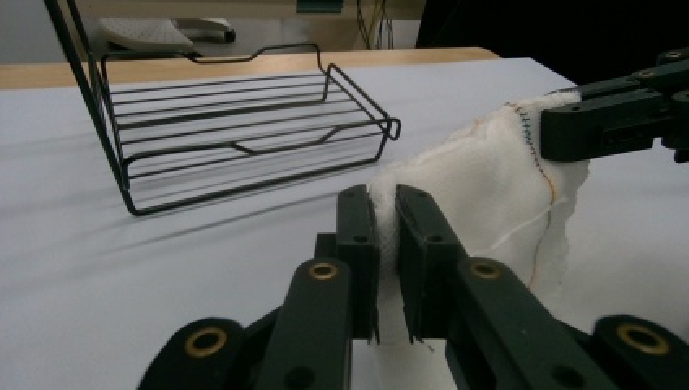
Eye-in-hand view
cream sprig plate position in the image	not in view
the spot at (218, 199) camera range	25.3 centimeters
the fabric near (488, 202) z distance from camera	13.7 centimeters
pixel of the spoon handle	no spoon handle visible
